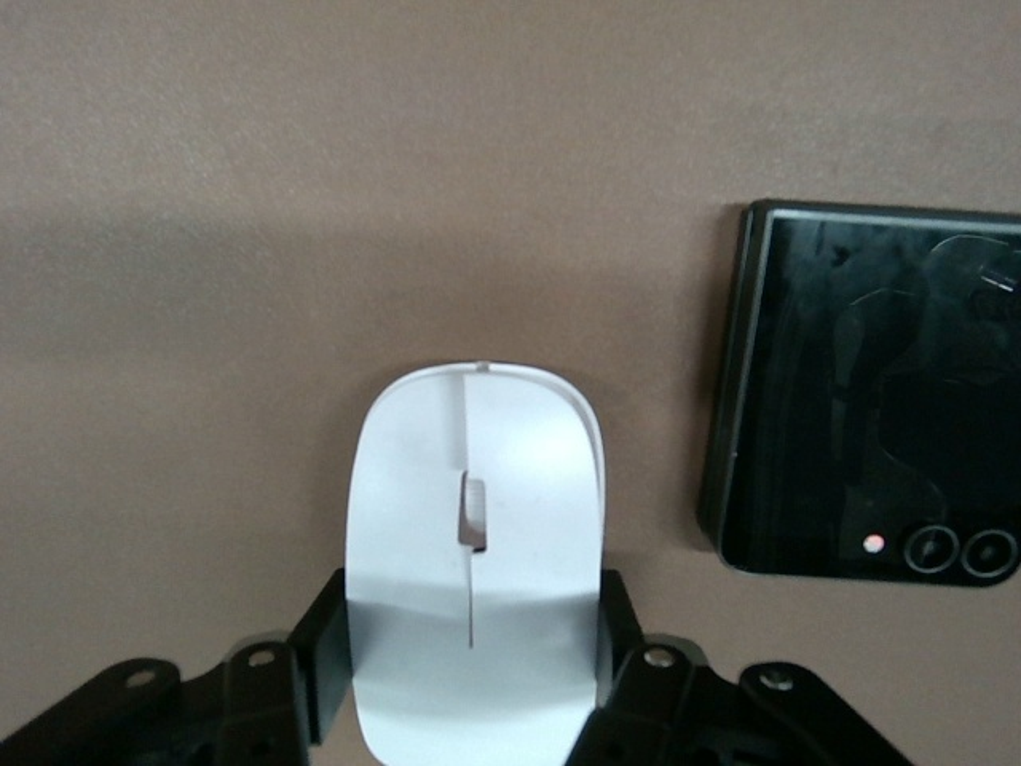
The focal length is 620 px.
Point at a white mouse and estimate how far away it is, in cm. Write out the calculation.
Pixel: (480, 487)
Edges: (347, 560), (598, 571)
Apparent size = √((598 − 347)² + (571 − 560)²) = 251 px
Real size ≈ 5.4 cm
Distance from the camera = focal length × real size ÷ apparent size = 620 × 5.4 ÷ 251 = 13.3 cm
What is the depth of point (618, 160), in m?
0.133
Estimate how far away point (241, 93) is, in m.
0.131
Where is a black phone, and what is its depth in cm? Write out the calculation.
Pixel: (863, 461)
Edges: (856, 578), (879, 207)
Apparent size = √((879 − 856)² + (578 − 207)²) = 372 px
Real size ≈ 8.3 cm
Distance from the camera = focal length × real size ÷ apparent size = 620 × 8.3 ÷ 372 = 13.8 cm
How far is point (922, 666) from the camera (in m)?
0.161
